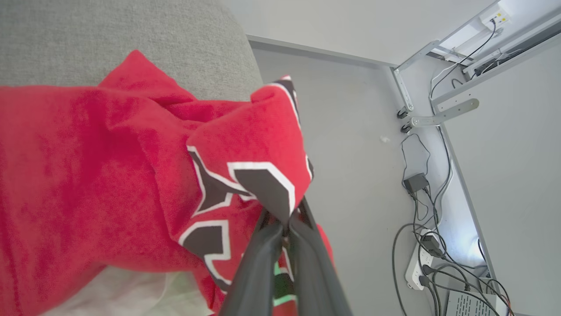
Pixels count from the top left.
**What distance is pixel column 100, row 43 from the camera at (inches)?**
7.5 in

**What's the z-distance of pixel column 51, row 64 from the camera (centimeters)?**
16.4 cm

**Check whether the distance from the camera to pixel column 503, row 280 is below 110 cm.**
Yep

